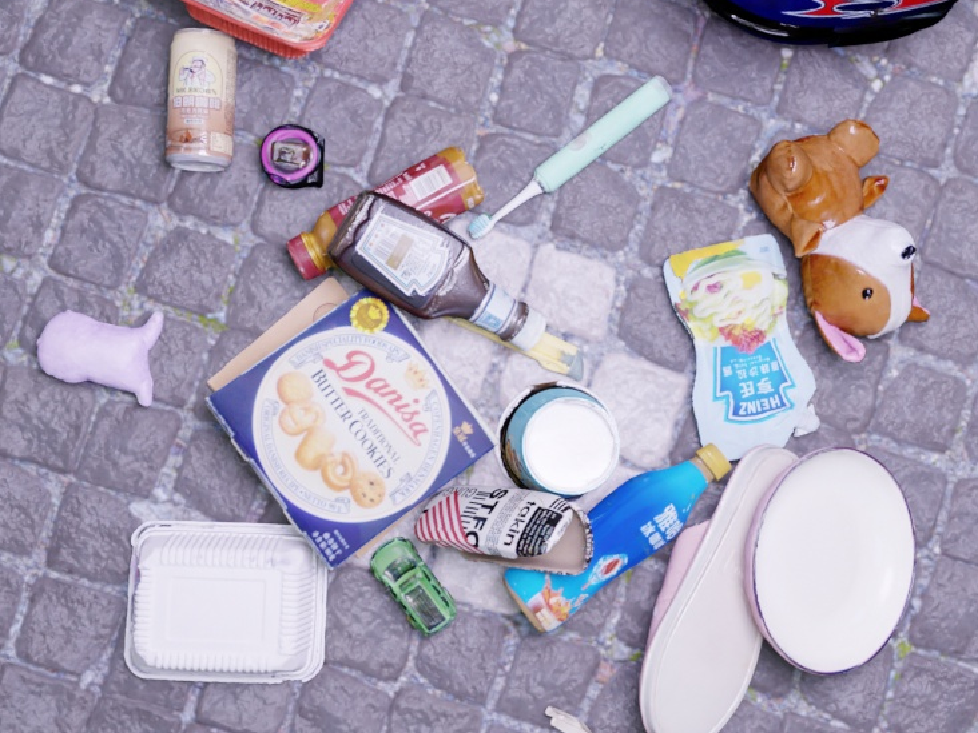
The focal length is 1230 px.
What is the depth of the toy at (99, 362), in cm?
107.2
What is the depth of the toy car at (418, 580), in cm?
106.7
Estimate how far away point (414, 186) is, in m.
1.05
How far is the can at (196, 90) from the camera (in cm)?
108.1
